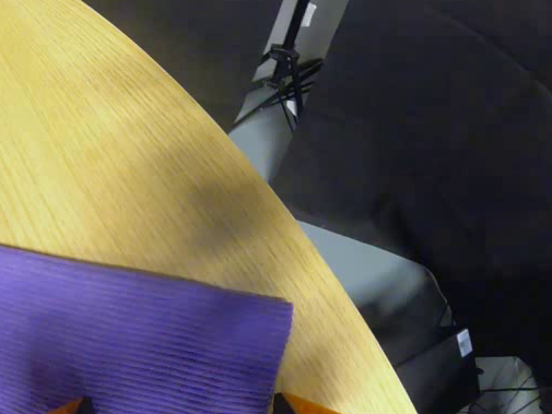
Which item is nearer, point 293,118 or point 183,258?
point 183,258

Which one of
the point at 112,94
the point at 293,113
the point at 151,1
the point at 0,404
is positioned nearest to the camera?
the point at 0,404

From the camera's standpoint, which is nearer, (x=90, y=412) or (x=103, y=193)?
(x=90, y=412)

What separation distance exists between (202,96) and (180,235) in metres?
0.713

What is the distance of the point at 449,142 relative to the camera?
0.585 metres

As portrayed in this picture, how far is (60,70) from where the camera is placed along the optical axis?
0.170m

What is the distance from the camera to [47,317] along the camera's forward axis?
0.117m

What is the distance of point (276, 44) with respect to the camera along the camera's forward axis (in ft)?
2.255

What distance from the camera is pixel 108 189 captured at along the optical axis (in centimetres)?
14.8

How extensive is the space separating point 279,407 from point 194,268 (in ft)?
0.253

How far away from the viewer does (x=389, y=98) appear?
1.929 ft

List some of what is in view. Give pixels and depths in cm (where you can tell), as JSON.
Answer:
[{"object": "grey post", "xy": [335, 4]}, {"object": "table", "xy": [39, 125], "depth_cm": 15.3}]

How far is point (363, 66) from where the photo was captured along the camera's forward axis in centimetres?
55.6

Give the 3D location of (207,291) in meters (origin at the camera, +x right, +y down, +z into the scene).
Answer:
(-0.028, 0.039, 0.138)

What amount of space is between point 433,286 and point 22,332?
1.098 metres

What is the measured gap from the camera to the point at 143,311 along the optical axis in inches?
5.06

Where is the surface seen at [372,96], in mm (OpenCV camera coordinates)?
(187, -230, 606)

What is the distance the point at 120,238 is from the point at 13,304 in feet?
0.196
